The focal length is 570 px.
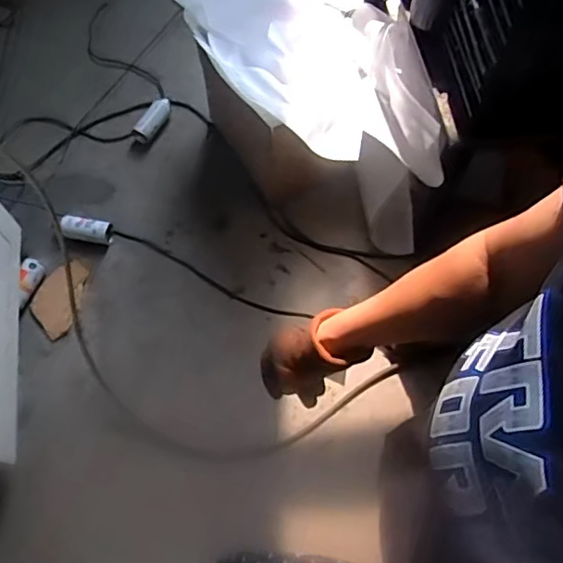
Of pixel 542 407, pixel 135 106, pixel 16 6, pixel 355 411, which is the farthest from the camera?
pixel 16 6

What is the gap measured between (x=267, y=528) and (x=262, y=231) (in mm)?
717

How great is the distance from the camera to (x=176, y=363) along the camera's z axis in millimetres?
1451

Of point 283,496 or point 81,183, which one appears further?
point 81,183

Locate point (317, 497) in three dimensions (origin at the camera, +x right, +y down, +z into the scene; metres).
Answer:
(0.075, 0.465, 1.262)

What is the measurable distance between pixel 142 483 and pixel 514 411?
1.124 meters

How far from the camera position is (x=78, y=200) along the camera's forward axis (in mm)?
1529

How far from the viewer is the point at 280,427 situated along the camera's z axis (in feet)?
4.267

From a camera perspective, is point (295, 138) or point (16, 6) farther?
point (16, 6)

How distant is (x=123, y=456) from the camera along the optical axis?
1.228m

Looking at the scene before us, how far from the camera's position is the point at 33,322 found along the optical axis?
1453 millimetres

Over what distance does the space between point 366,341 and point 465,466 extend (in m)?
0.304

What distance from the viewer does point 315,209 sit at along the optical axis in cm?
140.9

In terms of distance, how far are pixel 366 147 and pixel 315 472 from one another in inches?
28.23

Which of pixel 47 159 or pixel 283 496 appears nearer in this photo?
pixel 283 496

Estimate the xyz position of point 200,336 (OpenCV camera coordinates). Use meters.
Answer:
(-0.212, 0.141, 1.481)

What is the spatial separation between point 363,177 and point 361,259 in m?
0.259

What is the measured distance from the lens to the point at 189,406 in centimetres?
130.3

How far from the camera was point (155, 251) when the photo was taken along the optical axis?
1522mm

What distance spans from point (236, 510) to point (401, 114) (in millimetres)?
908

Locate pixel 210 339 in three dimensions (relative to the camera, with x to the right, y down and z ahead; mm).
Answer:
(-186, 148, 1482)

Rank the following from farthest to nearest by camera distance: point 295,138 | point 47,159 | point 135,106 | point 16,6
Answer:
point 16,6, point 135,106, point 47,159, point 295,138

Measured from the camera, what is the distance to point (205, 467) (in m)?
1.259
